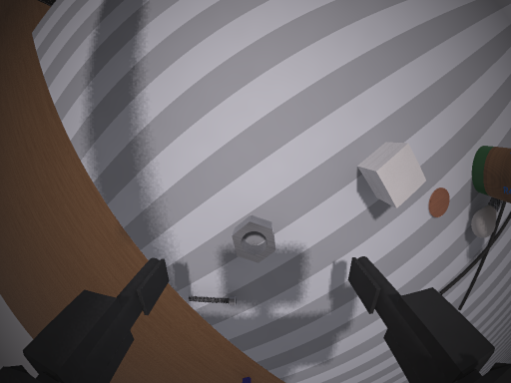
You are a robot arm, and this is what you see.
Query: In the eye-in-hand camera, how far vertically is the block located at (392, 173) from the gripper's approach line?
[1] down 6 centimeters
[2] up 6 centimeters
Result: 2
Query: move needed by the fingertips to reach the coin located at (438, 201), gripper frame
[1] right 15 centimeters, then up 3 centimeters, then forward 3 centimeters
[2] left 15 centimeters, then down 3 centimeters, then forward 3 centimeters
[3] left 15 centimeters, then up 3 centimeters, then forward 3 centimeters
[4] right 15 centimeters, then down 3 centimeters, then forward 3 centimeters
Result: 1
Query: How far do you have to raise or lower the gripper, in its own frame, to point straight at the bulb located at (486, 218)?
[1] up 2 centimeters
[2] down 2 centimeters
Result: 1
